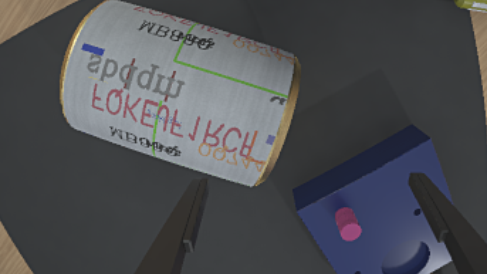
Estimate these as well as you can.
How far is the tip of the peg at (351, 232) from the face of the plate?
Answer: approximately 2 centimetres
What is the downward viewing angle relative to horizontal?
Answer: approximately 71 deg
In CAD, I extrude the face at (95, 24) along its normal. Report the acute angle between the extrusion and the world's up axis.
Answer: approximately 44 deg
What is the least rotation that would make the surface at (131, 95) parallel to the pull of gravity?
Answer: approximately 88 deg
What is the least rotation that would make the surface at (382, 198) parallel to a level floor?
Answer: approximately 0 deg
